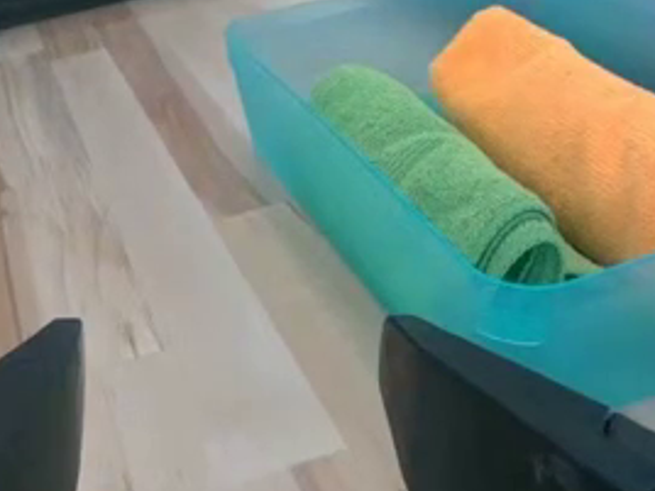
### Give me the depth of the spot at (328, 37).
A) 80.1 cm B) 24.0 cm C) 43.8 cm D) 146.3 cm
C

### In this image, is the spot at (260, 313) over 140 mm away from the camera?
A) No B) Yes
B

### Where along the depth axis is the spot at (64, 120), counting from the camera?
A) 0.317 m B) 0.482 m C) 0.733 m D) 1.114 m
B

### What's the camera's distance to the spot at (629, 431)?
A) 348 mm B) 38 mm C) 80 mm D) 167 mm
C

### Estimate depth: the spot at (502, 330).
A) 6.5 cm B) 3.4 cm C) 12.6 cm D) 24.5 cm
D

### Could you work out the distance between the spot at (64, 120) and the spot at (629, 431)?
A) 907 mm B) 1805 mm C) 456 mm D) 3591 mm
C

